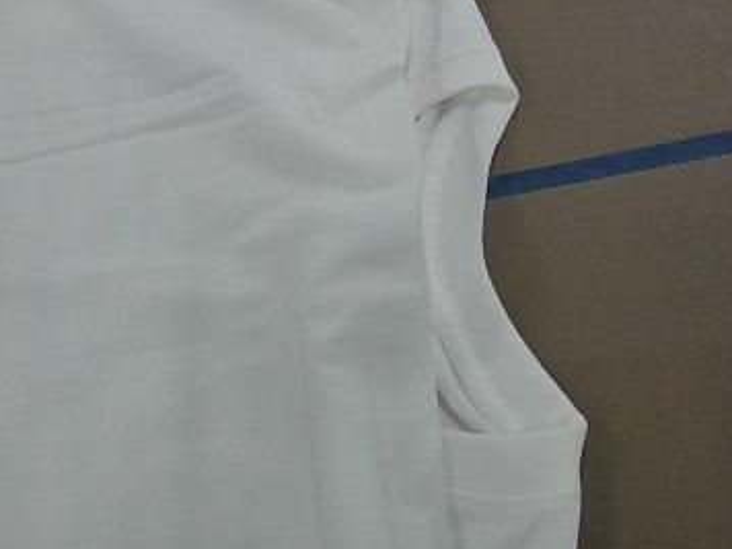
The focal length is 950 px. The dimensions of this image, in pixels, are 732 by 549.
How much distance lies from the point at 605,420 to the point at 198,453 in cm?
14.9

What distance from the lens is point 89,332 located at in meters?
0.394

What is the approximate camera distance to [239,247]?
1.282 feet

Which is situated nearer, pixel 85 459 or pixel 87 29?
pixel 85 459

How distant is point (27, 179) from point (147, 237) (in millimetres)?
74

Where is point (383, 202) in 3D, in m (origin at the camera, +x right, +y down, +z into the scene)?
(0.007, -0.028, 0.376)

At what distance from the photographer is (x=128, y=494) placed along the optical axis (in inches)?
14.09

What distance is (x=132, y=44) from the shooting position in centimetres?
46.2

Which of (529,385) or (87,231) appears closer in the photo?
(529,385)

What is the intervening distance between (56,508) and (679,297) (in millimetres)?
243

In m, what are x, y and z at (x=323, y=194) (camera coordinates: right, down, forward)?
(-0.017, -0.033, 0.389)

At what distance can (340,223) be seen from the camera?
0.378 meters

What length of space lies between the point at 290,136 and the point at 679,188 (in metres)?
0.163

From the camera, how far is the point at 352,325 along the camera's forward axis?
0.353 meters

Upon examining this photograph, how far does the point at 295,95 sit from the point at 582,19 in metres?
0.128

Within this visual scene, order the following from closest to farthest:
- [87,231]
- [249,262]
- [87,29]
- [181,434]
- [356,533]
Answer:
[356,533]
[181,434]
[249,262]
[87,231]
[87,29]

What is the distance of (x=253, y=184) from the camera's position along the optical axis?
0.403 metres

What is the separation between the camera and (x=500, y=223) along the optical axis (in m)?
0.369

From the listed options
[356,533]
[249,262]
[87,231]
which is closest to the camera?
[356,533]

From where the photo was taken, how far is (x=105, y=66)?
46.0 cm

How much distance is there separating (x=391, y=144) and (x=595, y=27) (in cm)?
10.0

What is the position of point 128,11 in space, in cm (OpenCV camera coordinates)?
(-11.6, -12.9, 47.3)
